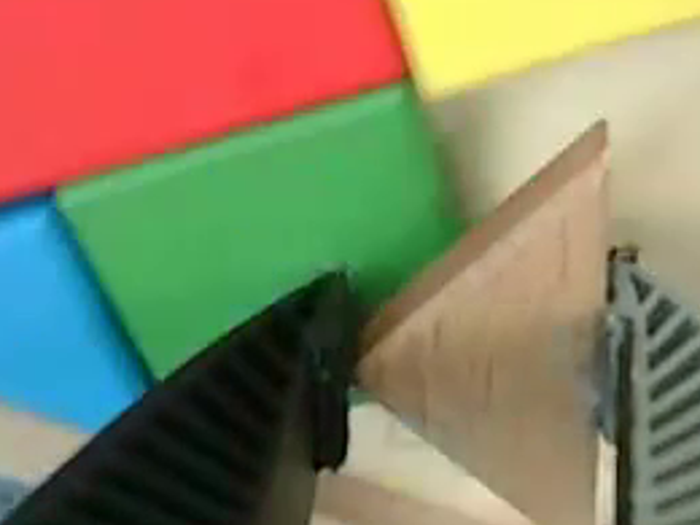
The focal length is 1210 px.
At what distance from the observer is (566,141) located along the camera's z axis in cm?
12.1

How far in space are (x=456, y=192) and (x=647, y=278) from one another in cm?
2.1

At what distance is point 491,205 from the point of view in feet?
0.41

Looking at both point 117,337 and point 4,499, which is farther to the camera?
point 4,499

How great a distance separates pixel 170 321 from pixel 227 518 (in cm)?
3.3

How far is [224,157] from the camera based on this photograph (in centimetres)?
11.5

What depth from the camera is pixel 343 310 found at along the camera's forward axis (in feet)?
0.39

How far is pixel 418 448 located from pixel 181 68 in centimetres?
5.7

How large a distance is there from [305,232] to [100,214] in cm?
2.0

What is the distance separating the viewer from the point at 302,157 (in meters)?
0.12

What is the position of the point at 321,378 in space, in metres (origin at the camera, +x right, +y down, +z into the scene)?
(-0.003, 0.011, 0.115)

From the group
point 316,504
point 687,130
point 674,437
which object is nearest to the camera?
point 674,437

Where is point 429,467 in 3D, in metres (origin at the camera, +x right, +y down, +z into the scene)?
(0.010, 0.024, 0.147)

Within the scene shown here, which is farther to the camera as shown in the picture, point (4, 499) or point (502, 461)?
point (4, 499)

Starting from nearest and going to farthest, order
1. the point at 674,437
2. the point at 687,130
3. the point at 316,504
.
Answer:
1. the point at 674,437
2. the point at 687,130
3. the point at 316,504

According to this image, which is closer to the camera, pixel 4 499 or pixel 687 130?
pixel 687 130

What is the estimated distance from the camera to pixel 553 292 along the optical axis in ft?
0.37

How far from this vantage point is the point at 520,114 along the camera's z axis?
0.12 m

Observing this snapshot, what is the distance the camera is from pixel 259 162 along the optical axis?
0.12m

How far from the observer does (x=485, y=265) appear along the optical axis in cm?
11.1

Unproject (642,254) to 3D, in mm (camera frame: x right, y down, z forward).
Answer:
(31, -1, 128)
